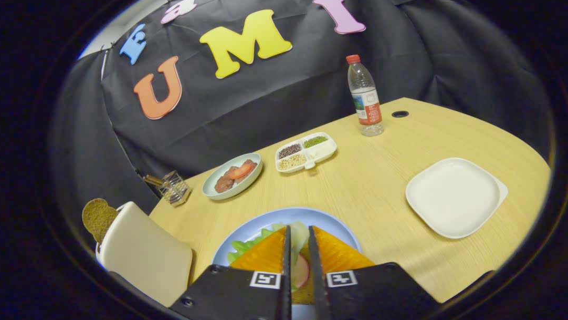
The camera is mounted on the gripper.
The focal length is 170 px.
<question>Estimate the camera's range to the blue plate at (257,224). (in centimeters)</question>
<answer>24.8 centimeters</answer>
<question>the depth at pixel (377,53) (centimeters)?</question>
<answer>55.0 centimeters</answer>
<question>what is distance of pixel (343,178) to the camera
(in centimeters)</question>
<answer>30.0 centimeters</answer>
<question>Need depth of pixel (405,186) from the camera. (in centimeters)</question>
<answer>20.9 centimeters</answer>
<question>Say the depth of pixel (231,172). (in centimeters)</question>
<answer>50.4 centimeters</answer>
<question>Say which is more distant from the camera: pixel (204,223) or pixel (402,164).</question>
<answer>pixel (204,223)</answer>
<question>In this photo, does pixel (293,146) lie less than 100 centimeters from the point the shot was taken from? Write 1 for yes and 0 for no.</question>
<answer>1</answer>
